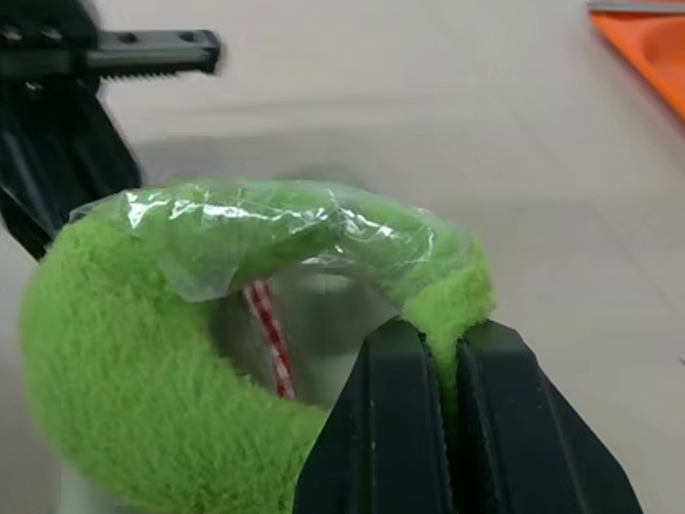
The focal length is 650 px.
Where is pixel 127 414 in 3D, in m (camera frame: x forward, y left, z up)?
(0.096, 0.031, -0.023)

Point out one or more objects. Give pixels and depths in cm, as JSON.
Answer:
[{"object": "green plush keychain", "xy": [205, 352], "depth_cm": 10.4}]

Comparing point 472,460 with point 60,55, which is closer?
point 472,460

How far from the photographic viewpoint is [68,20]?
0.598 feet

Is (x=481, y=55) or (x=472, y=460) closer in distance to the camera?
(x=472, y=460)

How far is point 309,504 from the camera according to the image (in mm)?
63

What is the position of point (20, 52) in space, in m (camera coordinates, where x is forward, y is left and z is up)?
(0.173, 0.084, 0.053)

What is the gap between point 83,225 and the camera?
111 millimetres

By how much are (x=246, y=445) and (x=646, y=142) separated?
0.37m

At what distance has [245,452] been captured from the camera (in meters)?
0.09

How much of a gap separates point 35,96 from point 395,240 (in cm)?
12.2

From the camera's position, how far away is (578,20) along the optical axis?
505 mm

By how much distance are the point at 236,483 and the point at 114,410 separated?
21 mm

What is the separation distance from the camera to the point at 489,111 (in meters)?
0.42

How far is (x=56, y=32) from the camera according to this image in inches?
7.08

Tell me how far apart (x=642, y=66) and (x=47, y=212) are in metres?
0.40

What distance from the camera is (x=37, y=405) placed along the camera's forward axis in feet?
0.33

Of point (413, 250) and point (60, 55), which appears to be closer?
point (413, 250)
